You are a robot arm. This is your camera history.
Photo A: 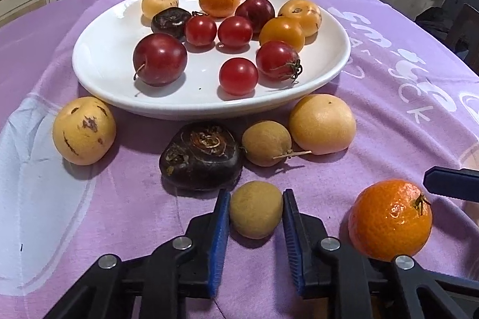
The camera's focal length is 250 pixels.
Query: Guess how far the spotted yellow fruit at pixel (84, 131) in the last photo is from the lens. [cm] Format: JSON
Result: {"value_cm": 11.4}
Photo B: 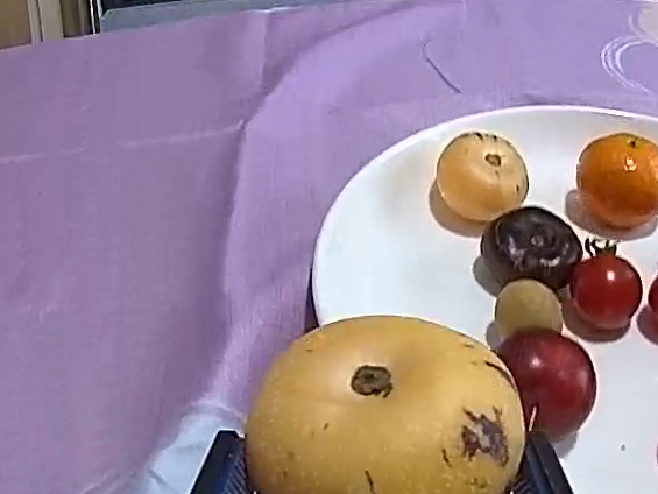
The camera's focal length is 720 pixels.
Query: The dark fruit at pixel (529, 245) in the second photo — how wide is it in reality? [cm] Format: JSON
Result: {"value_cm": 3.9}
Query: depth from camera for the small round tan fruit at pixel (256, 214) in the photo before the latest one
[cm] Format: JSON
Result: {"value_cm": 10.6}
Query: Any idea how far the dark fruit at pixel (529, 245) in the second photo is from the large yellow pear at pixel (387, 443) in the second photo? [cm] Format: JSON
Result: {"value_cm": 21.3}
